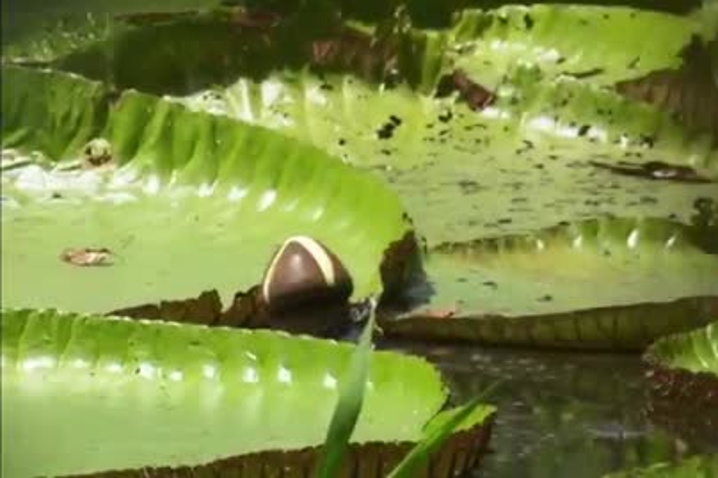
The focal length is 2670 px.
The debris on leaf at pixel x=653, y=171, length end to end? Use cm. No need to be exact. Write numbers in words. Nineteen centimetres
